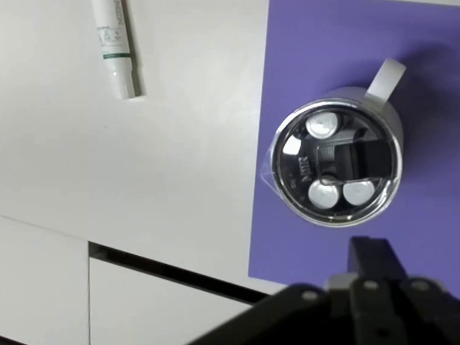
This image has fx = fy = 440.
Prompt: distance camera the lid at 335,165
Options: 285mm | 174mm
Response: 285mm

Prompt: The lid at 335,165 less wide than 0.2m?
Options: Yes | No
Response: Yes

